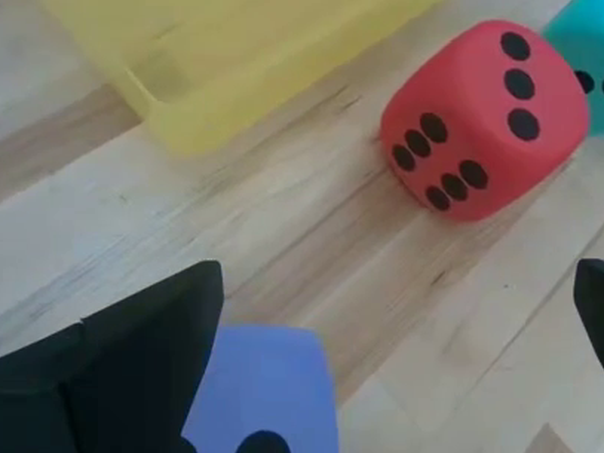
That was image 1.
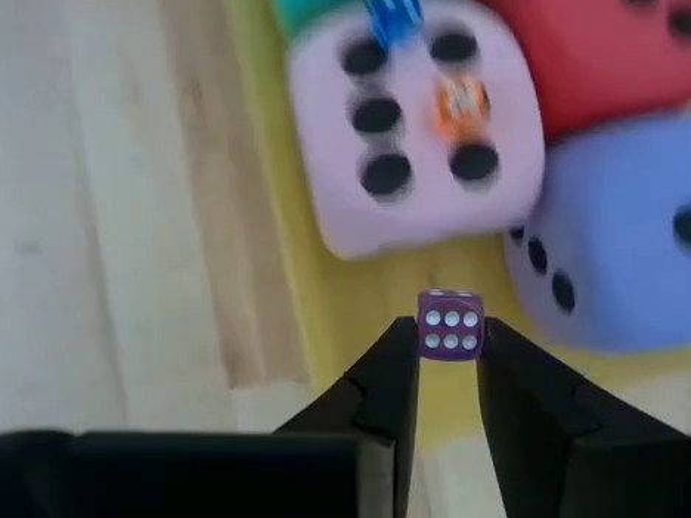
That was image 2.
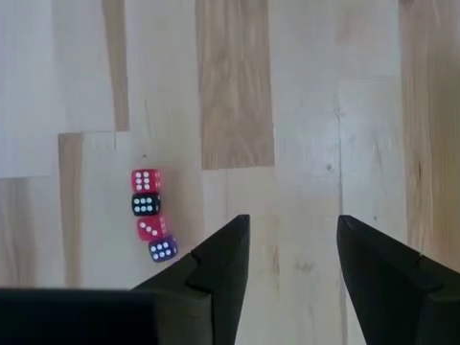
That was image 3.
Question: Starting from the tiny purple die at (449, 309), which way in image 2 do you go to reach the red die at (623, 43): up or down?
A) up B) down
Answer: A

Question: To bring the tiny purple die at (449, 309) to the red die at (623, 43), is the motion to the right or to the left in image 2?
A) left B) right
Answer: B

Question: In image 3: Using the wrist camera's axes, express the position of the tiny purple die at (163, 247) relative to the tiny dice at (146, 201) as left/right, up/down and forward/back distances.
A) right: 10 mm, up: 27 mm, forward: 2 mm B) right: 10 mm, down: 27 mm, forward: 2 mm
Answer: B

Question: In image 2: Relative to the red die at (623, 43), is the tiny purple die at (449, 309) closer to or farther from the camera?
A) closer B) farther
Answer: A

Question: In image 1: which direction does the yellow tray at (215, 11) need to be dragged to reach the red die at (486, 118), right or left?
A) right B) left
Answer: A

